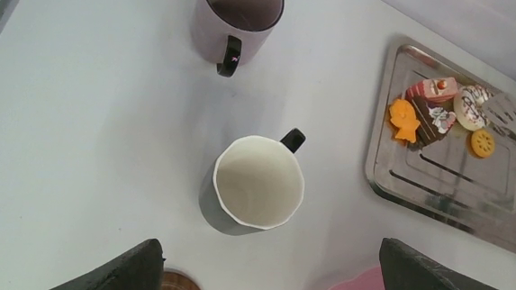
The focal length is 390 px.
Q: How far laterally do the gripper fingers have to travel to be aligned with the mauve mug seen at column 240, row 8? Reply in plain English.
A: To be in line with the mauve mug seen at column 240, row 8, the fingertips should slide 1.5 in left.
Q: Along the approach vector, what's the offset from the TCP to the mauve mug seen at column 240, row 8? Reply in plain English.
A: The forward offset of the mauve mug seen at column 240, row 8 from the gripper's fingertips along the gripper's pointing direction is 15.2 in.
